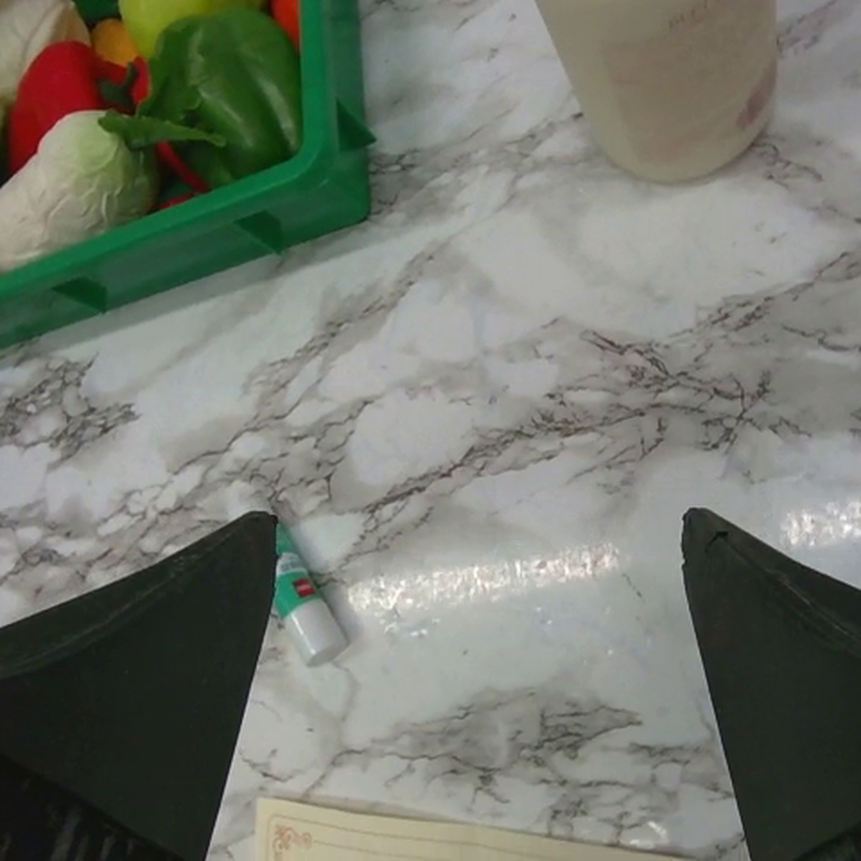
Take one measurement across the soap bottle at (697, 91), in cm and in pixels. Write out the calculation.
Actual size ≈ 7.6 cm
Endpoints: (574, 91), (774, 91)
Apparent size = 774 − 574 = 200 px
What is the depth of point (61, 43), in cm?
37.2
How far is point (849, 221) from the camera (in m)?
0.270
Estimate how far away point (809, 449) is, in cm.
25.8
